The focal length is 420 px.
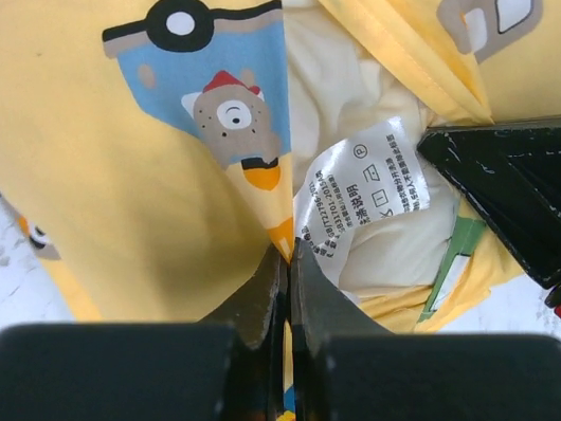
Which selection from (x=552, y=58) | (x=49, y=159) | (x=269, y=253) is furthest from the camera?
(x=552, y=58)

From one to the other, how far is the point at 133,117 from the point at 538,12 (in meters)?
0.17

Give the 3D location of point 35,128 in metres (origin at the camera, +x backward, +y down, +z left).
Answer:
(-0.152, -0.030, 0.089)

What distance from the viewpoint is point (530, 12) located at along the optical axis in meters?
0.17

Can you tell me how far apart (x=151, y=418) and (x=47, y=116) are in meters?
0.15

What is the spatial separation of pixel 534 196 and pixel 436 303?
6.0 centimetres

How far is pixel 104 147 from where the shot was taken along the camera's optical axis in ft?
0.50

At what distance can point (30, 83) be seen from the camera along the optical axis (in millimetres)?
149

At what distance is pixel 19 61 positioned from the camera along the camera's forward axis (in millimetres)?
148

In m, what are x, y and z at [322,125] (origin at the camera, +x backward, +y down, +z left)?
(-0.155, -0.032, -0.016)

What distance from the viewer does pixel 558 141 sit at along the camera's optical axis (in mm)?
142

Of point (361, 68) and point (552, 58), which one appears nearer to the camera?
point (361, 68)

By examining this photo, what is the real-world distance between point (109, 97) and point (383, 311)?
0.13 meters

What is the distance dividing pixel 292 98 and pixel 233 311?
0.09 m

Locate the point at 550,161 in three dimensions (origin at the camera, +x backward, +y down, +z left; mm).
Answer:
(-146, -18, -98)

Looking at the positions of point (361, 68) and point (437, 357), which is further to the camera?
point (361, 68)

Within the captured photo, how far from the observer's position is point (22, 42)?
0.477 feet

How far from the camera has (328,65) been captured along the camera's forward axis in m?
0.15

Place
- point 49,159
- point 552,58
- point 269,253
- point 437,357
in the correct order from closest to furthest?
point 437,357
point 269,253
point 49,159
point 552,58

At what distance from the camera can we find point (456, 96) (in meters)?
0.17

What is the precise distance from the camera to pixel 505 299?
28.8cm

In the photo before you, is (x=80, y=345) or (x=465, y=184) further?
(x=465, y=184)

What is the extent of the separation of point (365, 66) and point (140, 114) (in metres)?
0.09
